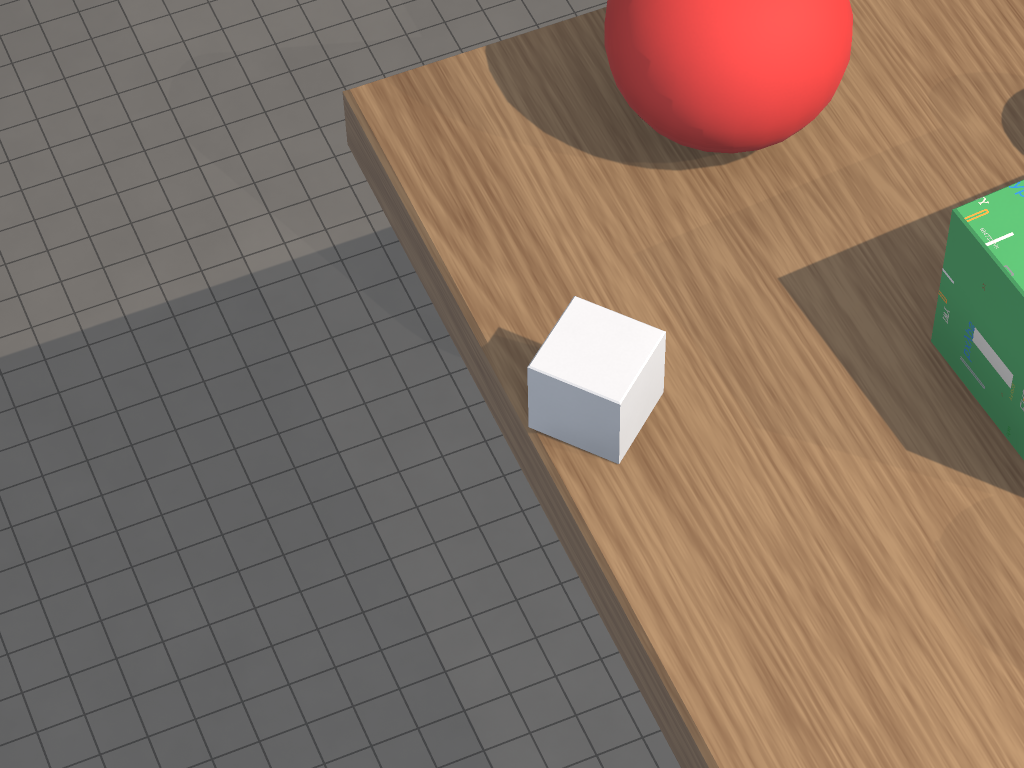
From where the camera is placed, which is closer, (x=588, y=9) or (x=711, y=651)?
(x=711, y=651)

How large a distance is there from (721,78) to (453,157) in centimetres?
10.0

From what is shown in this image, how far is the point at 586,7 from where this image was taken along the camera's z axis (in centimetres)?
221.7

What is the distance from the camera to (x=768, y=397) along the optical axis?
85.0 centimetres

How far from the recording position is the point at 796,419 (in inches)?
33.25

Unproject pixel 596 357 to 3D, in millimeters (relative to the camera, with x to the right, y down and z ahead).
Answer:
(25, -8, 822)

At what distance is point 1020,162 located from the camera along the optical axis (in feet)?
2.972

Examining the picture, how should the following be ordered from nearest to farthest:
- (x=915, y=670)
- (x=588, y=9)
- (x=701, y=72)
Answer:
(x=915, y=670) < (x=701, y=72) < (x=588, y=9)

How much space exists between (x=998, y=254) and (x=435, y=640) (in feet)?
3.595

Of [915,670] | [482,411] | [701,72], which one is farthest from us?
[482,411]

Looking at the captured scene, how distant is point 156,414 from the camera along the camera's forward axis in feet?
6.491

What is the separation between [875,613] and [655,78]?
0.184 meters

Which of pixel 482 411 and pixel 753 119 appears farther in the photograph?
pixel 482 411

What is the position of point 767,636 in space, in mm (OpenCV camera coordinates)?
(73, 72, 798)

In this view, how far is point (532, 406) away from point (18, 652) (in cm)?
109.2

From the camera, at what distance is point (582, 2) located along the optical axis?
2.220 meters

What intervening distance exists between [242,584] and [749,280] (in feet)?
3.467

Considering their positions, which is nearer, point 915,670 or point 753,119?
point 915,670

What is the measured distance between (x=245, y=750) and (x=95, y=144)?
0.550m

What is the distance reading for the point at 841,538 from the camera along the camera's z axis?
2.683ft

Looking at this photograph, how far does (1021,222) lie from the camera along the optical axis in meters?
0.807

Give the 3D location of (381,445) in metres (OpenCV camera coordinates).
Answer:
(-0.091, 0.043, 1.958)

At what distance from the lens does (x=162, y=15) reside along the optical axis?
2.220 metres
